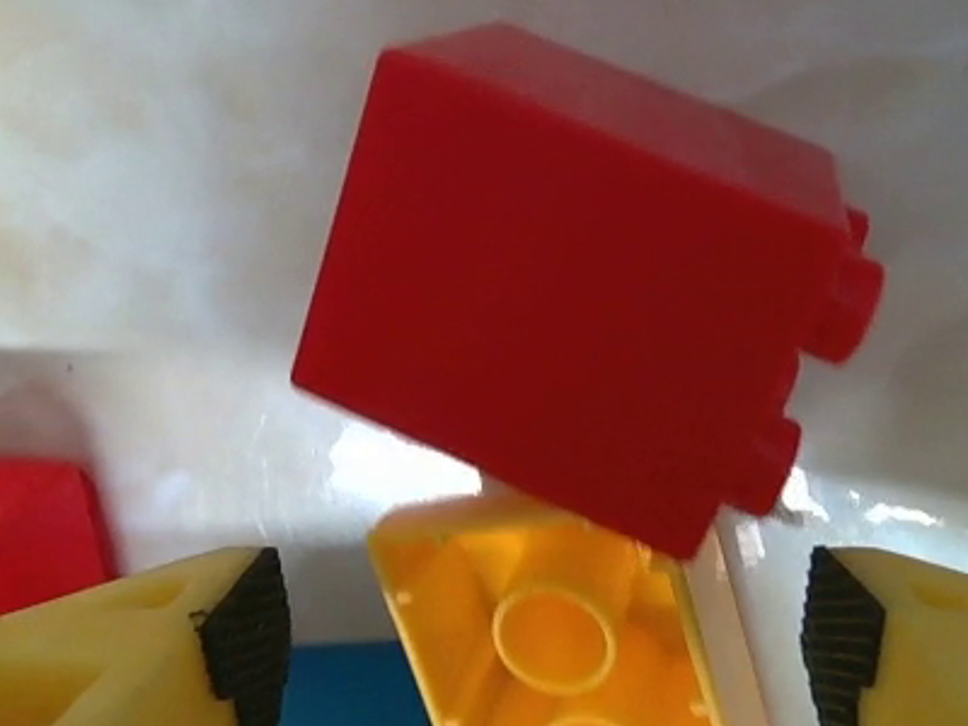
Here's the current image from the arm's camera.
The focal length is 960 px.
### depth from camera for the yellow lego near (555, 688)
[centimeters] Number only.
10

